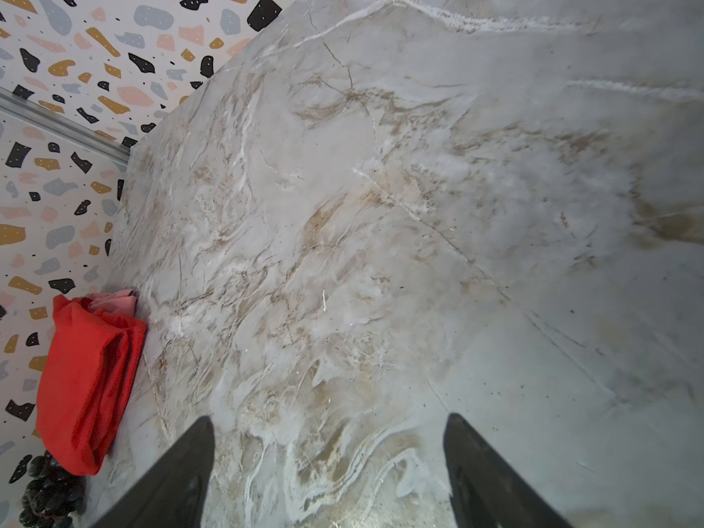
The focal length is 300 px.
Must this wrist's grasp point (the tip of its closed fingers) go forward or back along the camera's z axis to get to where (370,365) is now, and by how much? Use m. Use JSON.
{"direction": "forward", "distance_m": 0.130}

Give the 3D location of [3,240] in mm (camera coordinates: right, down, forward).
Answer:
(-685, -44, 527)

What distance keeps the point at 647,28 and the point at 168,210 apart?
0.57 meters

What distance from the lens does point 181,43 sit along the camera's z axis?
0.47m

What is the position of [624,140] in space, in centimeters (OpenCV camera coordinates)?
(14.7, -6.3, 17.3)

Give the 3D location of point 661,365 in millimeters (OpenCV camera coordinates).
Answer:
(141, 43, 148)

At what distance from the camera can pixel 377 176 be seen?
0.26 metres

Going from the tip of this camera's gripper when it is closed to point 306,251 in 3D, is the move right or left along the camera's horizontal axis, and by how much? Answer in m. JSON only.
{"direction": "left", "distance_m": 0.037}

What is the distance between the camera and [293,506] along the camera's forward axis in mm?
234

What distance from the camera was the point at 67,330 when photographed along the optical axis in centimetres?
44.2

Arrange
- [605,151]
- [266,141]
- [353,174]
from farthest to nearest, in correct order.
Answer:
[266,141]
[353,174]
[605,151]

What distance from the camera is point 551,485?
0.16 m

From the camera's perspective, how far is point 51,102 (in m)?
0.56

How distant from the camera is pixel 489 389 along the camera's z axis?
0.18 m

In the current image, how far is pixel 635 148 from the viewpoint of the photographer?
0.17m

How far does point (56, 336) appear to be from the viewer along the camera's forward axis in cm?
45.5

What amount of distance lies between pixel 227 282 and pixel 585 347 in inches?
12.91

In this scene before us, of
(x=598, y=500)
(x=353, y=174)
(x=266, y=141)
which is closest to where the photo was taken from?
(x=598, y=500)

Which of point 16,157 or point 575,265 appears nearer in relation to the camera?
point 575,265

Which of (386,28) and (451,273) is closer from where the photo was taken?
(451,273)

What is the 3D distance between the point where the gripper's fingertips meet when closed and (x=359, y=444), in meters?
0.14

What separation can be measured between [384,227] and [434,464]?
6.11 inches

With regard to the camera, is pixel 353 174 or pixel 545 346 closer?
pixel 545 346

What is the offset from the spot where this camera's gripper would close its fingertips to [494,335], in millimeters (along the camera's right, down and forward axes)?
(93, -10, 92)

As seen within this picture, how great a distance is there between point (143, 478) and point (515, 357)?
181 mm

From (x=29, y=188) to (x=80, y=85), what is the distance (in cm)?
23.3

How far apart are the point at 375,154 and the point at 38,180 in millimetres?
762
